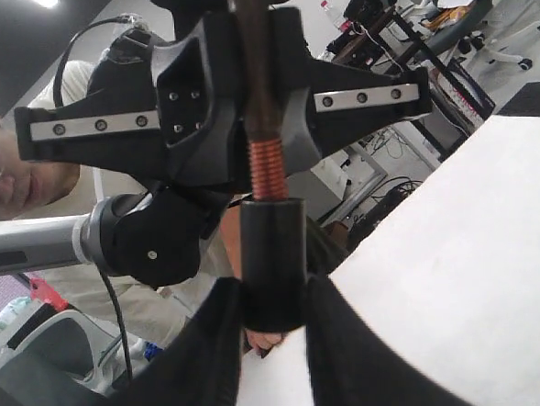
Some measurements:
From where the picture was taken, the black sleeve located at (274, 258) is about 11.0cm away.
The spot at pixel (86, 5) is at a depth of 459.7cm.
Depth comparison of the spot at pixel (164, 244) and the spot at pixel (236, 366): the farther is the spot at pixel (164, 244).
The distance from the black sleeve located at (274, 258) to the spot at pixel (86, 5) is 528.2cm.
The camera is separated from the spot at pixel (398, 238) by 65.0cm.
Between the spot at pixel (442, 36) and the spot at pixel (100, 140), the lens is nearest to the spot at pixel (100, 140).
